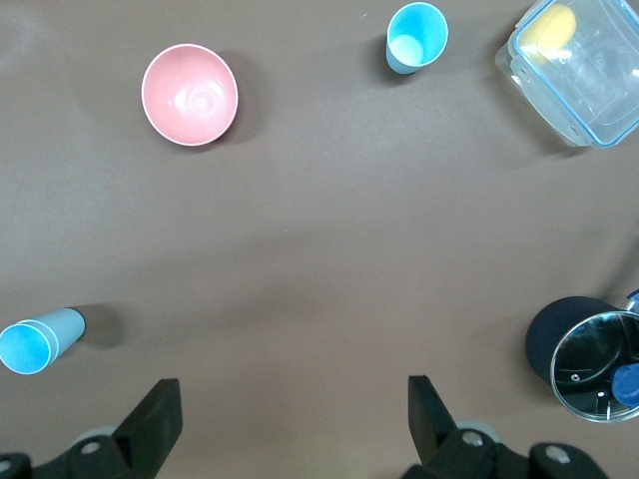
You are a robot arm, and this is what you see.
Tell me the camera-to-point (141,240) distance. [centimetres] 61.9
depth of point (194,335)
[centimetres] 64.5
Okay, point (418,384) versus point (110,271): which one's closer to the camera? point (418,384)
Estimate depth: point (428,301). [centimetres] 62.6
